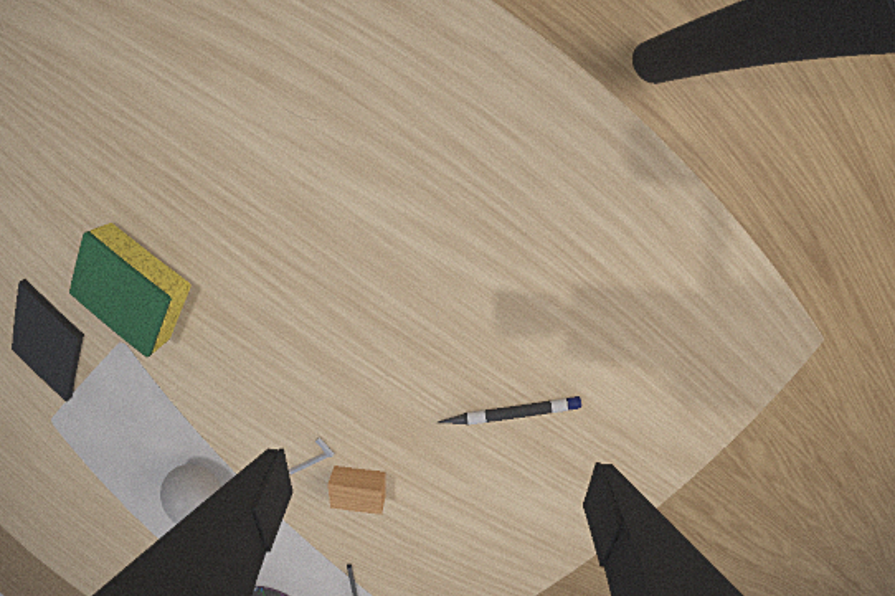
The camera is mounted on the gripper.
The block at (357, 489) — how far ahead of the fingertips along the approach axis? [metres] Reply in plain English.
Along where the gripper points, the separation between its tips and the block at (357, 489) is 0.165 m.
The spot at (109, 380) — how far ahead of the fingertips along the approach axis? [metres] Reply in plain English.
Along where the gripper points, the separation between its tips and the spot at (109, 380) is 0.194 m.
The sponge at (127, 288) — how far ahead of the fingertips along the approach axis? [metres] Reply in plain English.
Along where the gripper points, the separation between its tips and the sponge at (127, 288) is 0.159 m.
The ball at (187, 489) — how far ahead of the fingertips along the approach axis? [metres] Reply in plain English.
Along where the gripper points, the separation between its tips and the ball at (187, 489) is 0.147 m.
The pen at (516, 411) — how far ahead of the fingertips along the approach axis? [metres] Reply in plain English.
Along where the gripper points, the separation between its tips and the pen at (516, 411) is 0.178 m.
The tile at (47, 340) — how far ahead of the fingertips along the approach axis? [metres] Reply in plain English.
Along where the gripper points, the separation between its tips and the tile at (47, 340) is 0.186 m.
